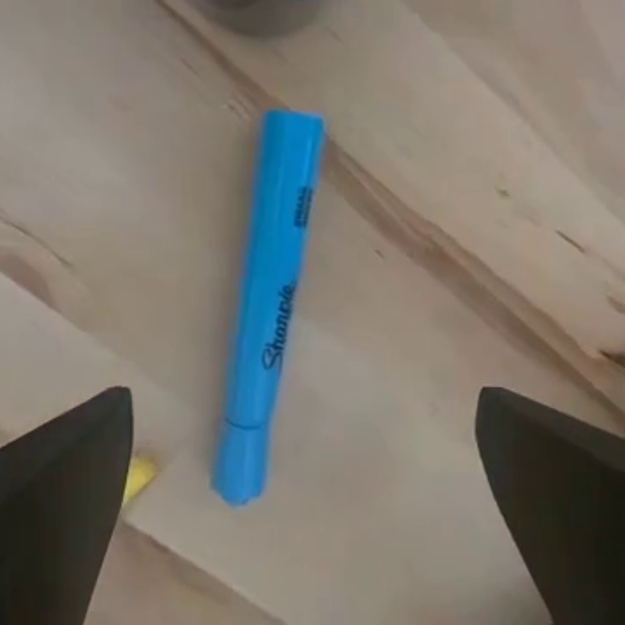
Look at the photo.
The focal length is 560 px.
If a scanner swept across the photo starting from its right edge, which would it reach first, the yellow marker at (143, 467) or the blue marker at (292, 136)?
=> the blue marker
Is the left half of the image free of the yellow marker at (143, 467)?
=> no
